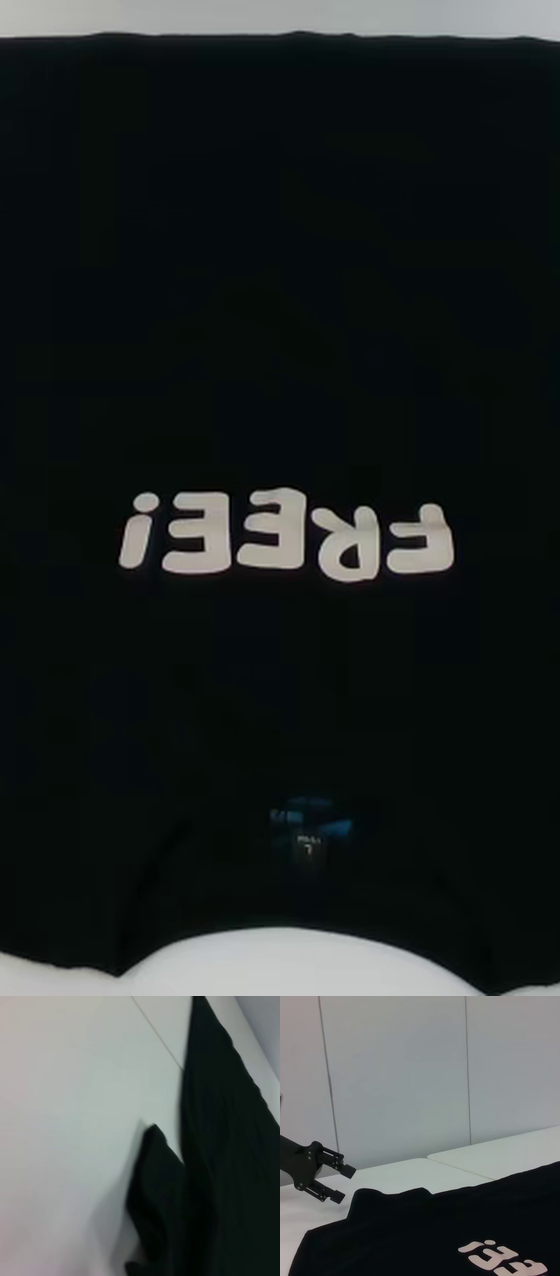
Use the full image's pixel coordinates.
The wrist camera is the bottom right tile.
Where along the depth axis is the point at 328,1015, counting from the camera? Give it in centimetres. 83.8 cm
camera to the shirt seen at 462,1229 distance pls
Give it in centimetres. 49.5 cm
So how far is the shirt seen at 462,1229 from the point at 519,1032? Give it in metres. 0.781 m
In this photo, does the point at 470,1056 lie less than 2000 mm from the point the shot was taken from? yes
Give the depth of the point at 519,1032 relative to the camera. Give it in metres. 1.087 m
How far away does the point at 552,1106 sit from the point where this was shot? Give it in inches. 46.9 in
